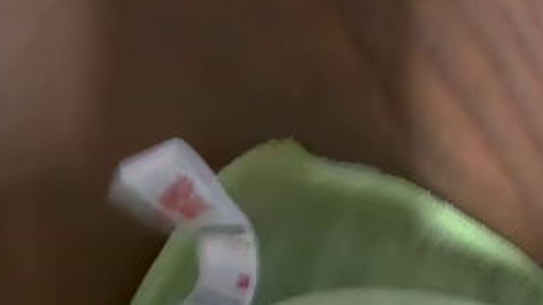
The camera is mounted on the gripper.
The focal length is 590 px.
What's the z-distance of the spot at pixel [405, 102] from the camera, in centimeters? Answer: Depth: 16.6 centimeters.
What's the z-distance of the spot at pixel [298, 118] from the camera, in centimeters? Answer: Depth: 14.9 centimeters.
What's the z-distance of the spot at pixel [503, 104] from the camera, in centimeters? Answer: Depth: 18.6 centimeters.
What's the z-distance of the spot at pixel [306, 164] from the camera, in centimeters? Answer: Depth: 15.1 centimeters.
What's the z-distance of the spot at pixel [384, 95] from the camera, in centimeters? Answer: Depth: 16.2 centimeters.
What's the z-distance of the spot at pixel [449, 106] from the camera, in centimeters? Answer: Depth: 17.5 centimeters.
